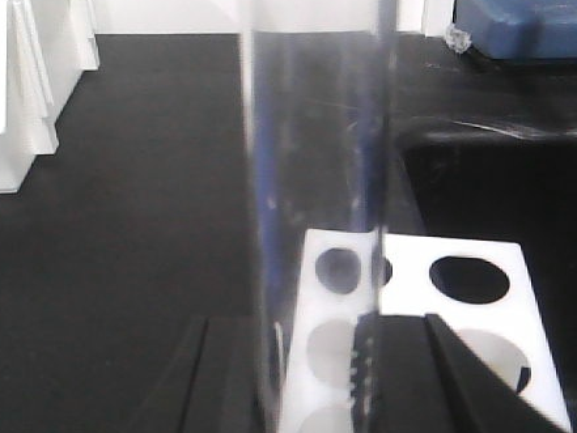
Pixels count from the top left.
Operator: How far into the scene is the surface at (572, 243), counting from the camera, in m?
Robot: 0.503
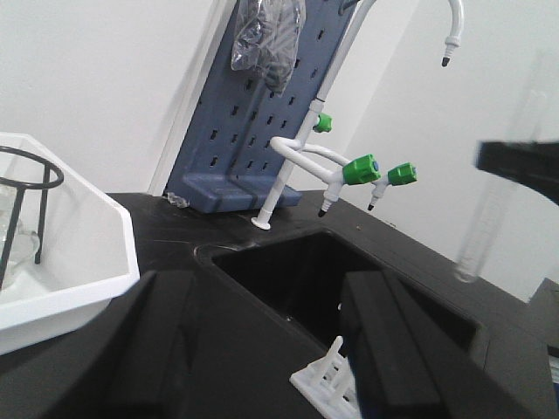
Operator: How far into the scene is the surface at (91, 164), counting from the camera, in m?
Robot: 0.668
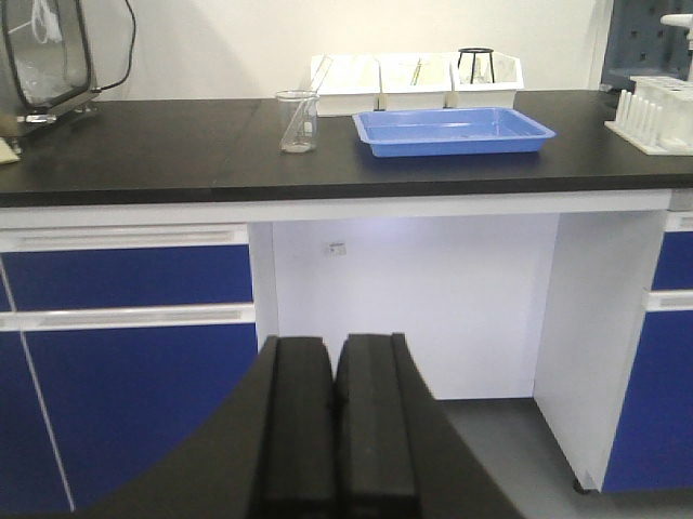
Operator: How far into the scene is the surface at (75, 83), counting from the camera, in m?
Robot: 1.229
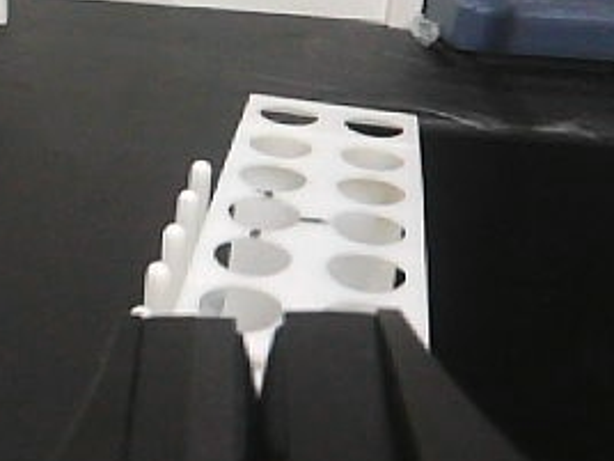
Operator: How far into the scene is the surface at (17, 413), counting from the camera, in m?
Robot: 0.417
